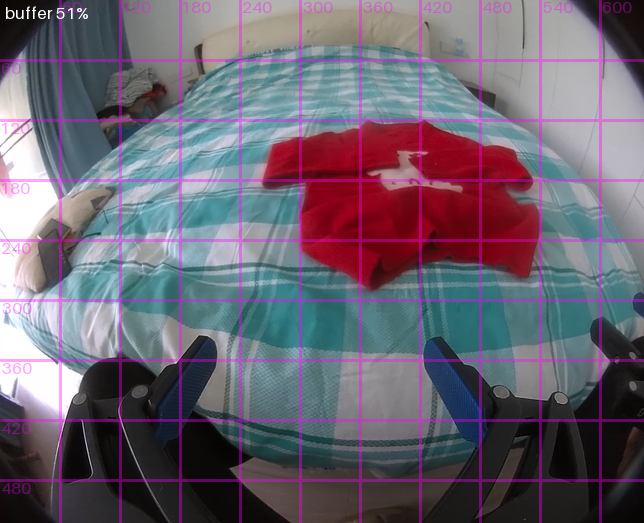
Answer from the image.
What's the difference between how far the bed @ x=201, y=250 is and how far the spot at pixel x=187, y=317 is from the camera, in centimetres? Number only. 8.5
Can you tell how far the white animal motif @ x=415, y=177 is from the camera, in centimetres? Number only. 35.6
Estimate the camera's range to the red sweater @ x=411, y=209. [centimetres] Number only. 26.6
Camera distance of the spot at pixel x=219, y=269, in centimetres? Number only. 27.9
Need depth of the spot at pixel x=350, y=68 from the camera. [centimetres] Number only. 104.6
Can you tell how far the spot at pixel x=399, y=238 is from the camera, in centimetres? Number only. 25.8
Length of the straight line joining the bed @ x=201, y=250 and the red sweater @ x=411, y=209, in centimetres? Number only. 26.8
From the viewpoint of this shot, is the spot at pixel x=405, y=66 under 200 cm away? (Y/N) Y
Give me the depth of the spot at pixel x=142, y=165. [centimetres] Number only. 55.9
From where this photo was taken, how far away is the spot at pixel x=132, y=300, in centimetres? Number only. 22.8
